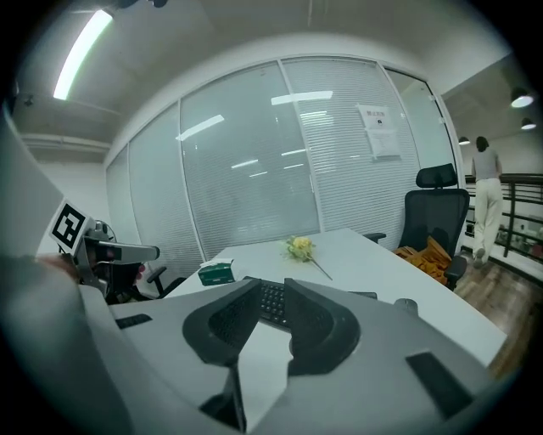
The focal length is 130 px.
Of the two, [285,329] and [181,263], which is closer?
[285,329]

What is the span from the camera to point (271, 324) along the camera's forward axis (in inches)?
10.29

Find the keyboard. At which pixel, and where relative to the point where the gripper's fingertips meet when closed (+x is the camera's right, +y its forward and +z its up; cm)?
(271, 302), offset (0.4, 20.5, -18.2)

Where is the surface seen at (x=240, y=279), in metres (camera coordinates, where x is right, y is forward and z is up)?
(-0.139, 0.509, -0.268)

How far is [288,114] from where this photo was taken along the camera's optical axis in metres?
0.809

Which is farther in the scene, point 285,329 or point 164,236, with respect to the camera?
point 164,236

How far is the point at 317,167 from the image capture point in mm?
852

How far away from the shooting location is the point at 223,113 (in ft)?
2.825

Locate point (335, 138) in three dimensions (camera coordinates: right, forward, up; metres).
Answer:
(0.458, 0.799, 0.569)

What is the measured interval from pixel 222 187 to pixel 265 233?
493 millimetres

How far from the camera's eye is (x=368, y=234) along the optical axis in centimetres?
75.6

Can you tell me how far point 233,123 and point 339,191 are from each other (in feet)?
3.196

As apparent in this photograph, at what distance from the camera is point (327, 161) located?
0.835 metres

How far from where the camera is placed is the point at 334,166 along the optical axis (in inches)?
32.82

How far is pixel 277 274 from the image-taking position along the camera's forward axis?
49.9 cm

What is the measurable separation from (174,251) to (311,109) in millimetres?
1806

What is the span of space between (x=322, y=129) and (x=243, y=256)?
103.7 centimetres

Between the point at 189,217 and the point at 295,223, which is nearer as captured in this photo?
the point at 295,223
